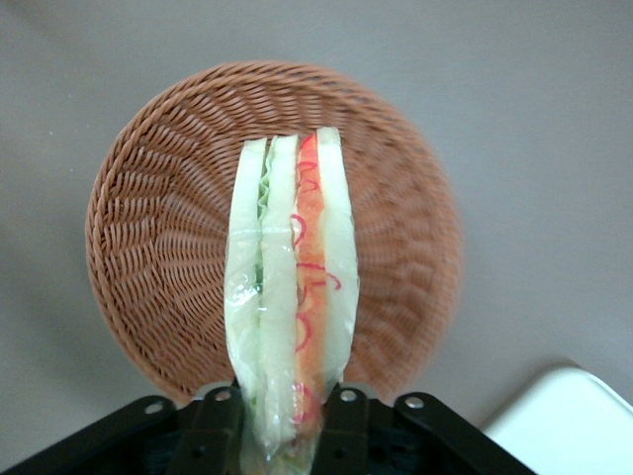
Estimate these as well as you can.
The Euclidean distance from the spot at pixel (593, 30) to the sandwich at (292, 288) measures 33.8 centimeters.
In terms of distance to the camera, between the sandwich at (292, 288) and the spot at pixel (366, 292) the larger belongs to the spot at pixel (366, 292).
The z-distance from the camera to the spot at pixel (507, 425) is 36.2 centimeters.
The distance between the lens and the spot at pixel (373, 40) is 31.5 centimeters.
